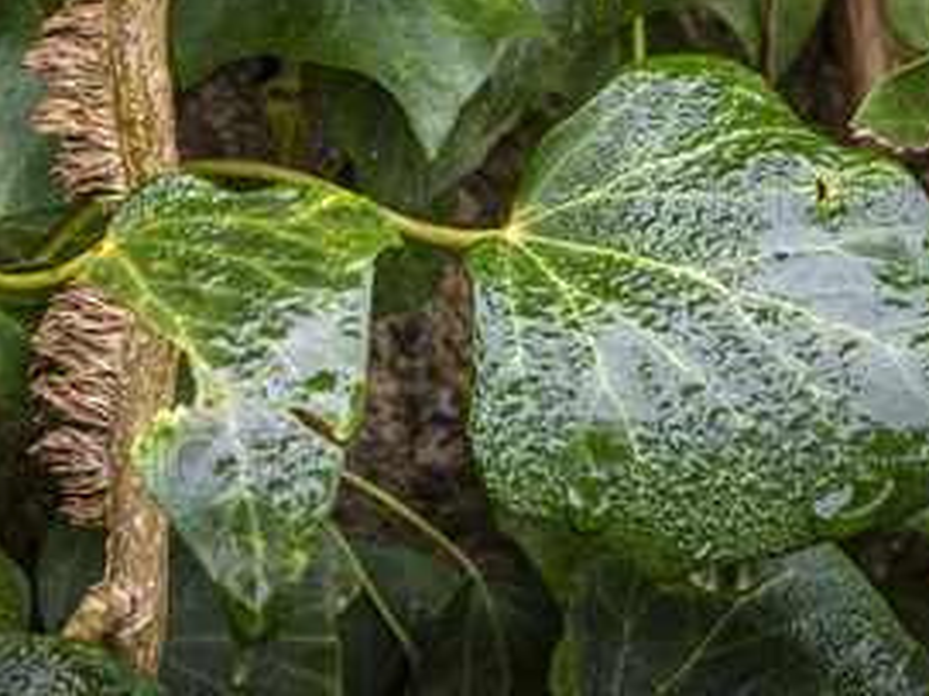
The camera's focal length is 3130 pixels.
width of the brown fuzzy root located at (80, 396)? Answer in centimeters.
1.1cm.
Please give distance of the brown fuzzy root located at (80, 396) from the green stem located at (310, 180).
1: 2.7cm
2: 5.2cm
3: 1.4cm
4: 0.7cm
2
Can u tell how long the brown fuzzy root located at (80, 396) is
1: 5.6cm
2: 1.9cm
3: 3.2cm
4: 1.1cm
3
